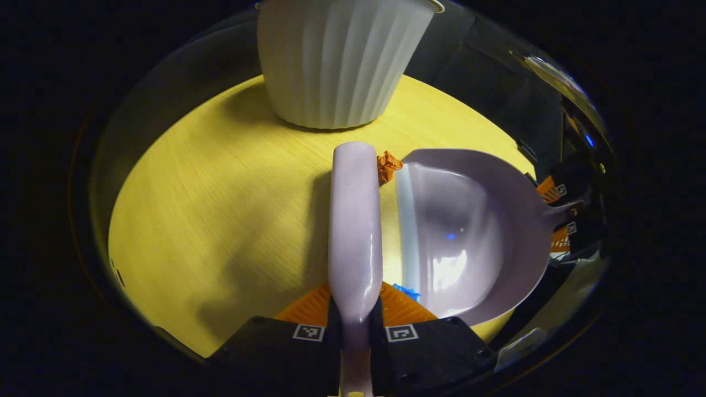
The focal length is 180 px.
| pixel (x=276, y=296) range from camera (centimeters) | 12.5 |
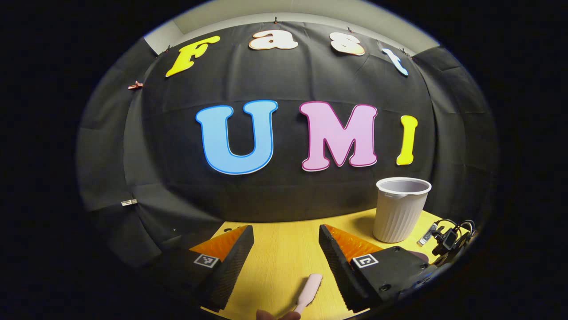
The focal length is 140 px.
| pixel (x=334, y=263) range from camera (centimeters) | 7.0 |
